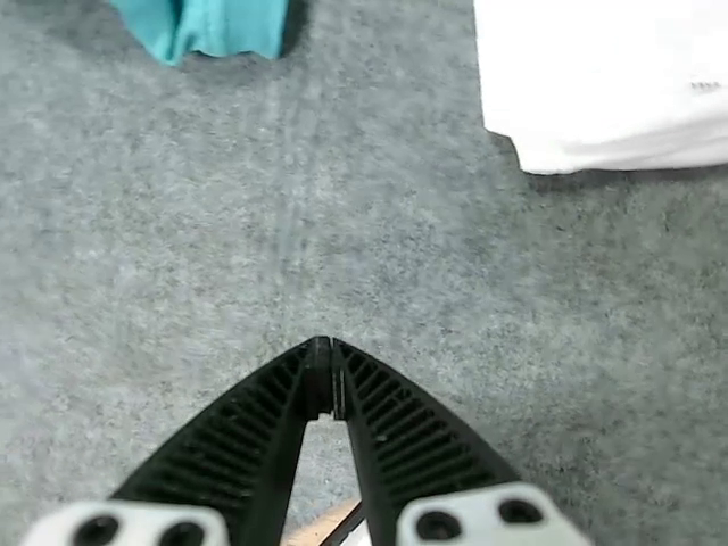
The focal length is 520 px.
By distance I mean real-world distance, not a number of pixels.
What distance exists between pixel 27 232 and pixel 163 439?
0.107m

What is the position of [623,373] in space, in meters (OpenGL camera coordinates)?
(0.107, -0.042, -0.204)

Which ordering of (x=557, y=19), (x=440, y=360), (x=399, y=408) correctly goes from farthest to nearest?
(x=440, y=360) > (x=557, y=19) > (x=399, y=408)

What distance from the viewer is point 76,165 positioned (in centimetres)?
21.4

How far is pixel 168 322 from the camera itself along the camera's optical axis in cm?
22.3

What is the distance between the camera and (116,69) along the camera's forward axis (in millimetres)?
205

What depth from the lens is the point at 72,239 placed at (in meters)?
0.220

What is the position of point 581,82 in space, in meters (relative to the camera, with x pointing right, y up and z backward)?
(0.082, 0.066, -0.186)

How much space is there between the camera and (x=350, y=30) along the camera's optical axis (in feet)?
0.636

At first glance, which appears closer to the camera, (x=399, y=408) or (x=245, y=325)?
(x=399, y=408)

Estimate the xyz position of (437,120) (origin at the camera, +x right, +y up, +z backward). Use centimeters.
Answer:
(3.2, 5.6, -19.6)

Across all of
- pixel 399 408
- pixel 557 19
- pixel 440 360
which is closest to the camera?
pixel 399 408

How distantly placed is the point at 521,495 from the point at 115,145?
7.84 inches

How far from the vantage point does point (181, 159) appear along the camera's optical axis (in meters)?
0.209

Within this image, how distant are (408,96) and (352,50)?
0.089 feet

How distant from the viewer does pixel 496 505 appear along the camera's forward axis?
7.5 cm

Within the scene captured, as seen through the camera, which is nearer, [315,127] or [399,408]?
[399,408]

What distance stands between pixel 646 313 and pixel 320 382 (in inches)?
5.68

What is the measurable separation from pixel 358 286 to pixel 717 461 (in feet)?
0.524

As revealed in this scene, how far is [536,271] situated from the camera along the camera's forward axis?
202mm

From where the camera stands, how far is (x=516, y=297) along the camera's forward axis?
20.4cm

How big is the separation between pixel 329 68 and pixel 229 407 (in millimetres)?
141
